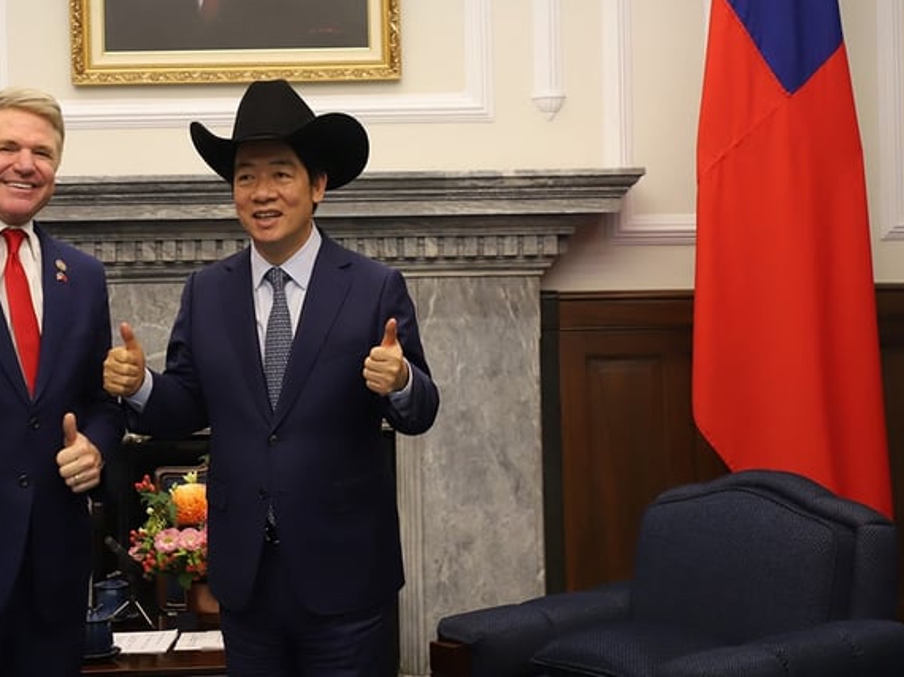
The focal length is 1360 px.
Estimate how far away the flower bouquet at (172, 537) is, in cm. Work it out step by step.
Opposite edges: (187, 472), (186, 589)
Real size ≈ 30.3 cm
Size in the image = √((187 - 186)² + (589 - 472)²) = 117 px
Distance from the camera = focal length · real size / size in the image = 1360 · 30.3 / 117 = 352.2 cm
